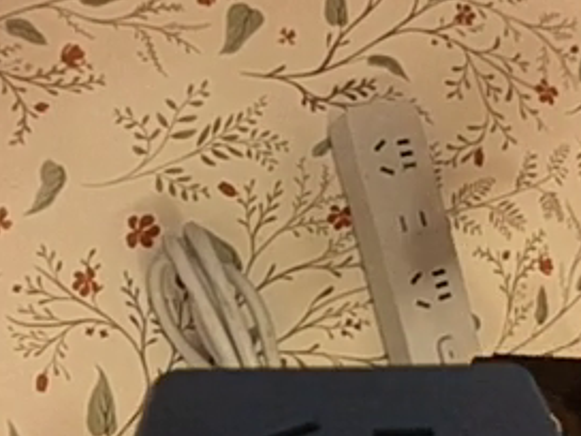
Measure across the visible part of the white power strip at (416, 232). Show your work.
True size ≈ 4.7 cm
Edges: (360, 247), (447, 224)
Size in pixels = √((447 − 360)² + (247 − 224)²) = 90 px
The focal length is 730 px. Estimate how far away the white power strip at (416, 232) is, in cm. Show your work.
Depth = focal length × true size ÷ size in pixels = 730 × 4.7 ÷ 90 = 38.1 cm
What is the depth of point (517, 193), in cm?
43.8
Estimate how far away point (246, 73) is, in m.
0.36
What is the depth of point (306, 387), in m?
0.10
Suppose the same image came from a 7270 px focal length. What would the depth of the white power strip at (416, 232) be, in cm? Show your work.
Depth = focal length × true size ÷ size in pixels = 7270 × 4.7 ÷ 90 = 379.7 cm
